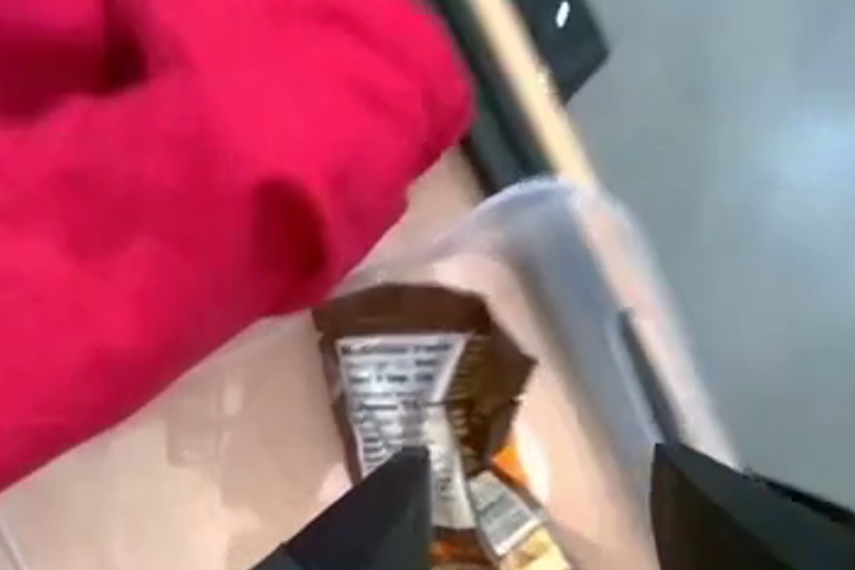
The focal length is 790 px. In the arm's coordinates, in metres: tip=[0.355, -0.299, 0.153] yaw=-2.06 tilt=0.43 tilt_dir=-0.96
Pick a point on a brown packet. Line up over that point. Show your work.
Brown packet: pixel (429, 369)
Going straight down, the gripper lands at: (402, 428)
Gap right in the image ≈ 0.008 m
Gap up in the image ≈ 0.018 m
Image right, in the arm's axes = (cos(yaw), sin(yaw)) = (cos(-2.06), sin(-2.06)) = (-0.470, -0.883)
Image up, in the arm's axes = (-sin(yaw), cos(yaw)) = (0.883, -0.470)
Move = gap right × image right + gap up × image up = 0.008 × (-0.470, -0.883) + 0.018 × (0.883, -0.470) = (0.012, -0.016) m
New position = tip + move = (0.355, -0.299) + (0.012, -0.016) = (0.367, -0.315) m
Length of the move = √(0.012² + (-0.016)²) = 0.02000 m
Lined up before moving (within 0.02 m)? 0.02000 ≥ 0.02, so no
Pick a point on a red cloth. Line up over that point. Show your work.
Red cloth: pixel (40, 174)
Going straight down, the gripper lands at: (402, 428)
Gap right in the image ≈ -0.081 m
Gap up in the image ≈ 0.055 m
Image right, in the arm's axes = (cos(yaw), sin(yaw)) = (cos(-2.06), sin(-2.06)) = (-0.470, -0.883)
Image up, in the arm's axes = (-sin(yaw), cos(yaw)) = (0.883, -0.470)
Move = gap right × image right + gap up × image up = -0.081 × (-0.470, -0.883) + 0.055 × (0.883, -0.470) = (0.087, 0.046) m
New position = tip + move = (0.355, -0.299) + (0.087, 0.046) = (0.442, -0.253) m
Length of the move = √(0.087² + 0.046²) = 0.098 m
Lined up before moving (within 0.02 m)? 0.098 ≥ 0.02, so no
